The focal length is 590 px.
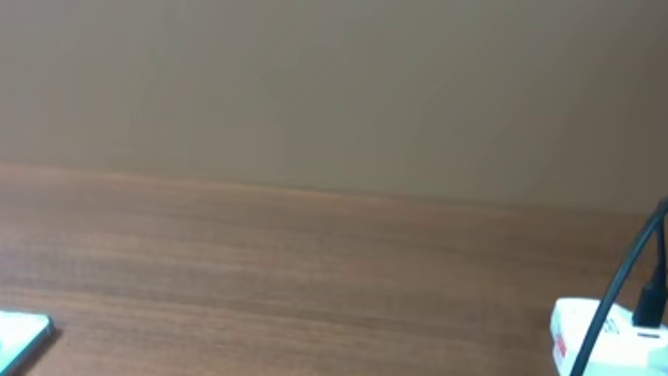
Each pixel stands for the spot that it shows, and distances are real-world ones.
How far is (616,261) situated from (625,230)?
0.074 meters

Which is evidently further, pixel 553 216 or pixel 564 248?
pixel 553 216

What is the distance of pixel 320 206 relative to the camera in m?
0.604

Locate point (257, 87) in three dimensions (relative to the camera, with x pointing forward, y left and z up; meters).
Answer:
(0.607, 0.078, 0.103)

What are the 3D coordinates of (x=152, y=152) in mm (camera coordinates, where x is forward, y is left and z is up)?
(653, 201, 39)

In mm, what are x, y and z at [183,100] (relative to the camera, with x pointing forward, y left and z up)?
(623, 159, 92)

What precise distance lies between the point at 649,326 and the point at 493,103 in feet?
0.984

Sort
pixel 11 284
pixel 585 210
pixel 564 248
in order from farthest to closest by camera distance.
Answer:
pixel 585 210 > pixel 564 248 > pixel 11 284

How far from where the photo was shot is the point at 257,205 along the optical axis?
60.3cm

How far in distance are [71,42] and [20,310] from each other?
1.015 feet

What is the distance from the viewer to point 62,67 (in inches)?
24.65

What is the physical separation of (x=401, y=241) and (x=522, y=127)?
0.569ft

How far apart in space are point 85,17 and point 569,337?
537 mm

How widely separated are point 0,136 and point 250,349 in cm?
45.6

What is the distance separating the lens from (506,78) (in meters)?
0.572

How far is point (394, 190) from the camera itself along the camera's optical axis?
0.633m

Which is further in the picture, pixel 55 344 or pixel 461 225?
pixel 461 225

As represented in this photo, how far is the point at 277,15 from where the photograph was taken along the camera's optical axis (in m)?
0.576

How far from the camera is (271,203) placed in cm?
60.9

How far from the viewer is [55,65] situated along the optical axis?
0.627 meters

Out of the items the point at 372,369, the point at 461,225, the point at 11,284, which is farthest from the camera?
the point at 461,225

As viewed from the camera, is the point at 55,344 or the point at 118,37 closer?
the point at 55,344

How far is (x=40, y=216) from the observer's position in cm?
56.4
